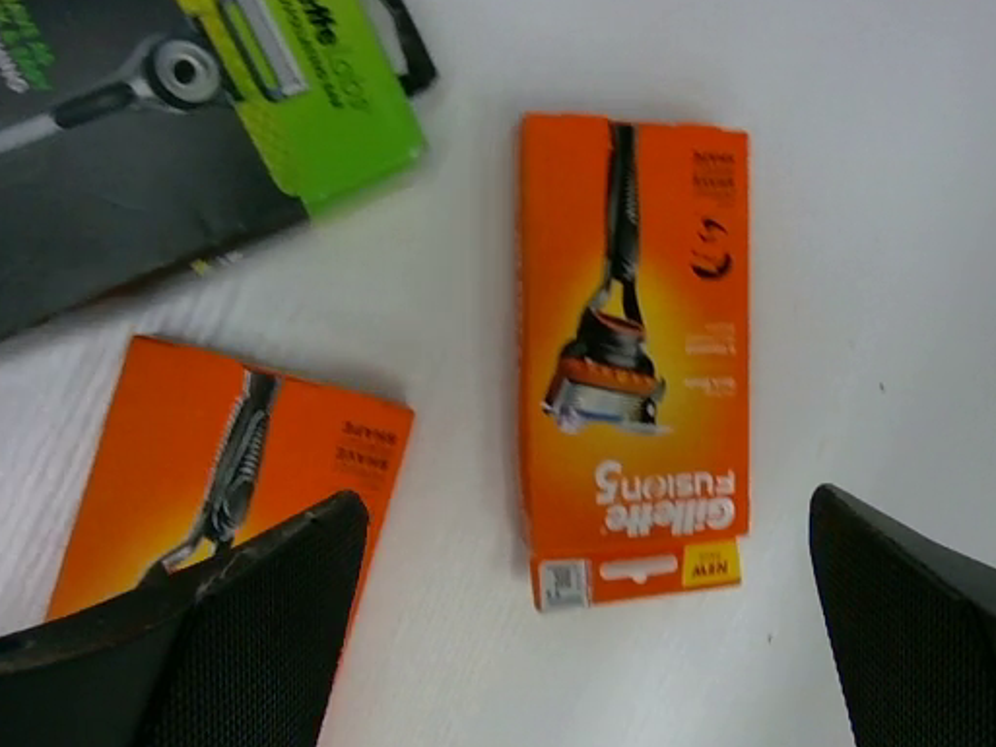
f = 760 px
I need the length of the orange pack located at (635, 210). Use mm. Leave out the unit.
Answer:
196
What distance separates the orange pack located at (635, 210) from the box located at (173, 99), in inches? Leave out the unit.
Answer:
6.6
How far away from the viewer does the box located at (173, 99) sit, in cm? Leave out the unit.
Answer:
22.7
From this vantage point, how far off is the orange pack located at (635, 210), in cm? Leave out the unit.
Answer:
31.0
